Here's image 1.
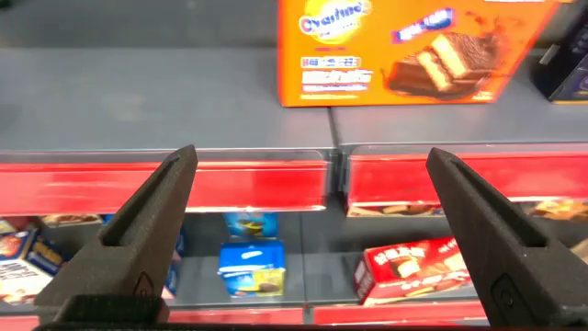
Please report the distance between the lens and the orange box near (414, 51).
Estimated at 21 centimetres.
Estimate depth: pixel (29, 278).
Looks like 44 centimetres.
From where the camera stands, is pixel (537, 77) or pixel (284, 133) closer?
Pixel (284, 133), by the look of it.
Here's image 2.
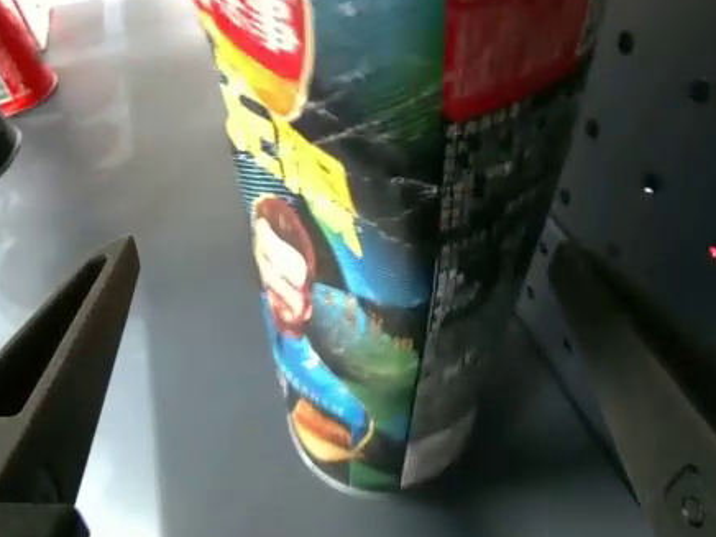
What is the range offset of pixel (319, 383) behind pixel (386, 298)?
Pixel (319, 383) is 4 centimetres farther back.
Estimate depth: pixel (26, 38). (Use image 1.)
It's 29 centimetres away.
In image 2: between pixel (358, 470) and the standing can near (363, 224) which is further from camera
Pixel (358, 470) lies farther out.
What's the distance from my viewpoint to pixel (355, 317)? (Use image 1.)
It's 54 centimetres away.
